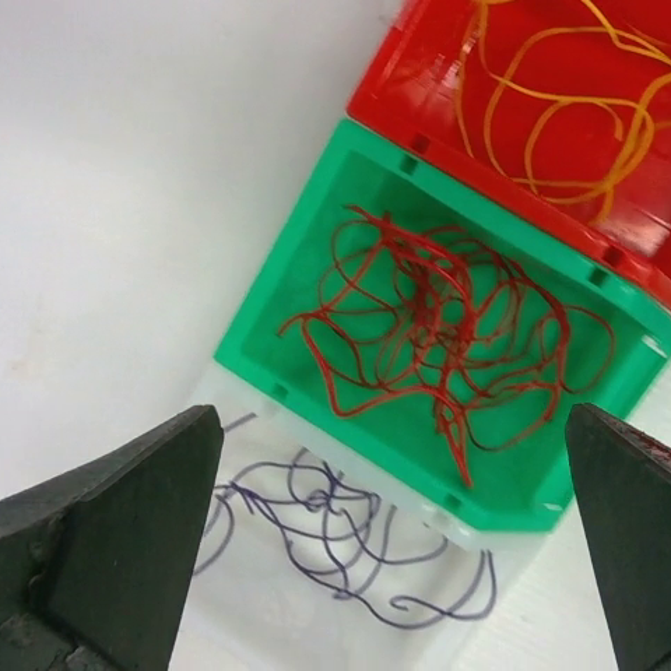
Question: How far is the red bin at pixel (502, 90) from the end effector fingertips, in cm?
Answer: 21.7 cm.

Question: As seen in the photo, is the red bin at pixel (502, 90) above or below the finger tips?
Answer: Above.

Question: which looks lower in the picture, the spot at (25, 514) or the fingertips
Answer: The spot at (25, 514).

